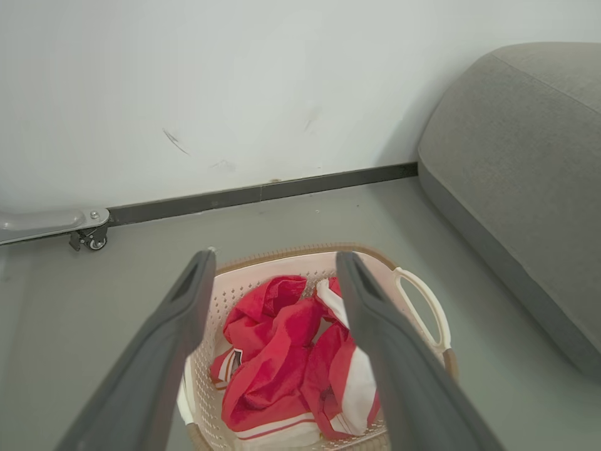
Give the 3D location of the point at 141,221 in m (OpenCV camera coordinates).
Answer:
(-0.332, -0.008, 0.624)

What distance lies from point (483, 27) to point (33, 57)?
72.6cm

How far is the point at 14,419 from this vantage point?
38.0cm

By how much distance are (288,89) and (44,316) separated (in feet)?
1.83

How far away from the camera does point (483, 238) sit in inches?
22.56

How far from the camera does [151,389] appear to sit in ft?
0.20

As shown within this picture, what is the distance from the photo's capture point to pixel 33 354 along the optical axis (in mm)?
437

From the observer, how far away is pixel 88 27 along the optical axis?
36.9cm

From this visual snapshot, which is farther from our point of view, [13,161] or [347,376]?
[13,161]

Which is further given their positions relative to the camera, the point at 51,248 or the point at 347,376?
the point at 51,248

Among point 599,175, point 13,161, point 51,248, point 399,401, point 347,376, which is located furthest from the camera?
point 51,248

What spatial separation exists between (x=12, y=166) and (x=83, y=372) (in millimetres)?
345

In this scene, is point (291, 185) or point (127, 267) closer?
point (127, 267)

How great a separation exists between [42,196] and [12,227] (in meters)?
0.07

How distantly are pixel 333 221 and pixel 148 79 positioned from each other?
43.9 centimetres

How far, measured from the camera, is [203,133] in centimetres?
53.5

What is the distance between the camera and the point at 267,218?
66.7 cm

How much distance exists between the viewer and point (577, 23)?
2.006 feet

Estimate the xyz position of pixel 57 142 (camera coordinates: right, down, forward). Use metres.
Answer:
(-0.386, -0.132, 0.458)

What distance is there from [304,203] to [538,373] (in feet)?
1.66

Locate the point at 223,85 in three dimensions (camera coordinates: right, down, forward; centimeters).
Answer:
(-12.4, -22.7, 48.7)

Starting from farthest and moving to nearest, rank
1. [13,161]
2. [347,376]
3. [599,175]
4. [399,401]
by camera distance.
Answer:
1. [13,161]
2. [599,175]
3. [347,376]
4. [399,401]

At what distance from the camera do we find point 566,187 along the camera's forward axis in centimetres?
41.7
